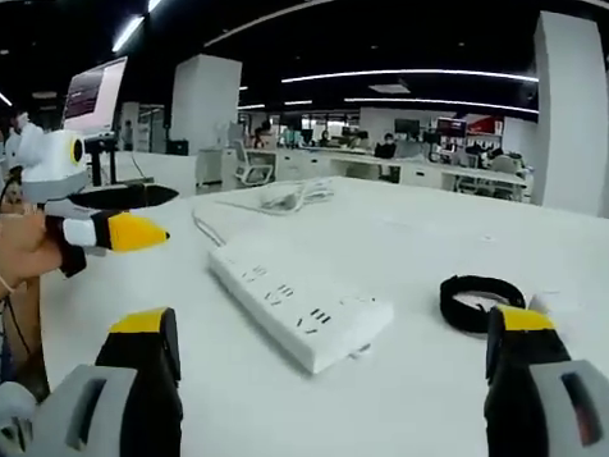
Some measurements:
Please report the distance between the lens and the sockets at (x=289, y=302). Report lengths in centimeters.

~21.6 cm

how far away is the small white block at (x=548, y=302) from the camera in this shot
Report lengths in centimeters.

~15.8 cm

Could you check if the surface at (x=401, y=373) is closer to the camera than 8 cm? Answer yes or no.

No

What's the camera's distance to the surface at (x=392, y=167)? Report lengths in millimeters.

~2628 mm

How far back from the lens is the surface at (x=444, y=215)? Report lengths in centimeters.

~60.2 cm

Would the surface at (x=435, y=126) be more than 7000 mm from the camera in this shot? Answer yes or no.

No

